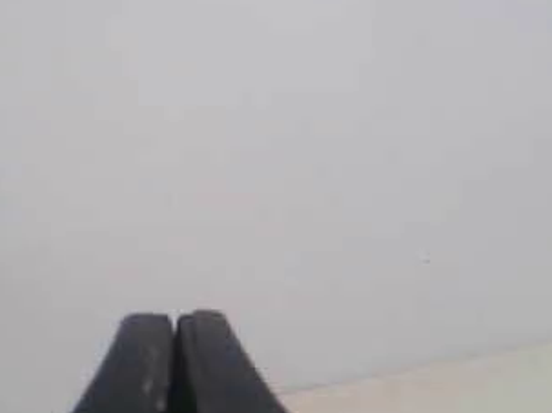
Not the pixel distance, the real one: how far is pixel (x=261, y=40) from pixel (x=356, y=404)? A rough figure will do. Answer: 27 cm.
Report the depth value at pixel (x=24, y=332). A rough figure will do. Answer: 70 cm.
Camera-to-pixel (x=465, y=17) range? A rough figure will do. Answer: 63 cm.
